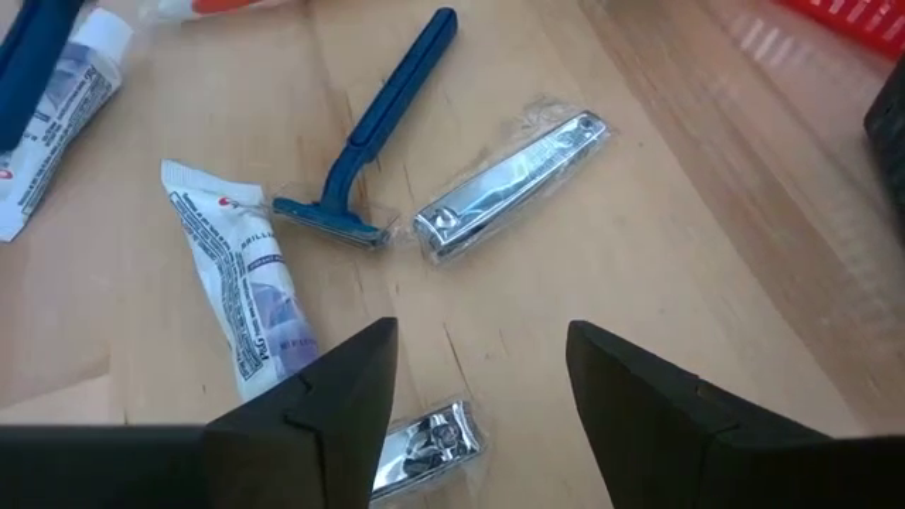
fingertip-to-silvery packet lateral offset: 0.7 inches left
distance camera to the white tube: 5.2 inches
the blue razor horizontal side vs hand: Left
wrist-cam gripper alignment to the white tube: 2.9 inches left, 0.2 inches up
